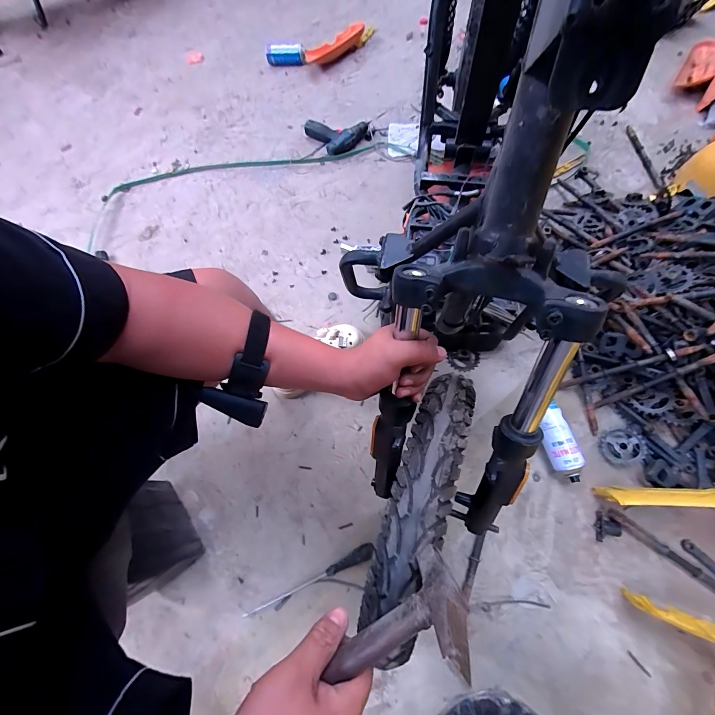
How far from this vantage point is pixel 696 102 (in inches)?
51.00

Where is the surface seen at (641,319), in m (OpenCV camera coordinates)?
(0.708, -0.095, 0.835)

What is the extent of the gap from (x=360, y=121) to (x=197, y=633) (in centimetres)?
162.8

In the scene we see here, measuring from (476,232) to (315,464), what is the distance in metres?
0.692

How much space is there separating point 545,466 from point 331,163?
121.8cm

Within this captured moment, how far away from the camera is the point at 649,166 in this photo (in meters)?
1.167

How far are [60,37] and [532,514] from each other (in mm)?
2633

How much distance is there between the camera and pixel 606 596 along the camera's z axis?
0.702 metres

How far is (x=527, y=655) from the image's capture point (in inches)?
26.21

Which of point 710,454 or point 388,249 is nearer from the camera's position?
point 388,249

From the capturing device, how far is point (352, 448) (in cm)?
86.0

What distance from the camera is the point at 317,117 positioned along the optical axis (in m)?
1.328

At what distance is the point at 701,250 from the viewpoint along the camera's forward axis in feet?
2.822

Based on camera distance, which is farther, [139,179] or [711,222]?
[139,179]

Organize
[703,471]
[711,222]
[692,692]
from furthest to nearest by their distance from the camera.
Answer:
[711,222], [703,471], [692,692]

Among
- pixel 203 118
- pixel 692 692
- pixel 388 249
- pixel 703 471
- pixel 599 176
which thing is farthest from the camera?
pixel 203 118

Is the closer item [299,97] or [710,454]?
[710,454]

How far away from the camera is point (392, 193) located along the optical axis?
1.191m

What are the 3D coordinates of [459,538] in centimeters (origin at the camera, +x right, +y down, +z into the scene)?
(22.8, 40.5, 75.0)

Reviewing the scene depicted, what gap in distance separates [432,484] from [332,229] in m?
0.996

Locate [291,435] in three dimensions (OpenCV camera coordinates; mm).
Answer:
(-172, 204, 876)

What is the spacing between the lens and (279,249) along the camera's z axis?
3.720ft

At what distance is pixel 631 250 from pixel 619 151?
56.3cm
